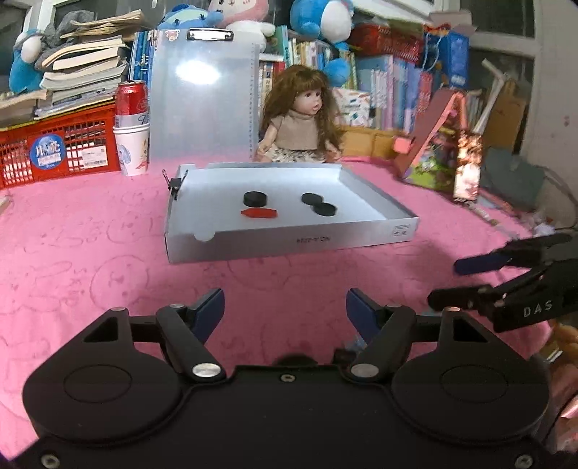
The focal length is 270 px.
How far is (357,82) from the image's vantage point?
666 mm

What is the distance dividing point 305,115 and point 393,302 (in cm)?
42.7

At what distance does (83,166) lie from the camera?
44.6cm

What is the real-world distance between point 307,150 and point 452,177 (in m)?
0.343

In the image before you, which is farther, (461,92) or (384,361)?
(461,92)

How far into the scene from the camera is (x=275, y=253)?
27.2 centimetres

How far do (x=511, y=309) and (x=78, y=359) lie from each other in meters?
0.210

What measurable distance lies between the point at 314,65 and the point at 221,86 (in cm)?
27.2

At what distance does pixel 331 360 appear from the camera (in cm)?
17.3

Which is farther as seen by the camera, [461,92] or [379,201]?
[461,92]

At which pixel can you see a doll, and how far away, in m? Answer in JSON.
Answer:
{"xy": [301, 119], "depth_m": 0.532}

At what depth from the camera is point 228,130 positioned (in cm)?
50.5

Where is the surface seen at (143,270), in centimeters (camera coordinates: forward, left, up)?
(23.0, 13.7, -4.1)

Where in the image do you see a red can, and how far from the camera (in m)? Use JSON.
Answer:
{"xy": [131, 97], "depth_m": 0.376}

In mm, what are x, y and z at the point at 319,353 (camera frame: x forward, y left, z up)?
(178, -23, -91)

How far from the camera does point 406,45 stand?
2.035ft

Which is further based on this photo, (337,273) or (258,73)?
(258,73)

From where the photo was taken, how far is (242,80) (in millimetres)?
492

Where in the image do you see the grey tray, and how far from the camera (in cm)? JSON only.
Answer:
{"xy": [289, 241], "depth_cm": 27.0}

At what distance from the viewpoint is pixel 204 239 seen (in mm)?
240
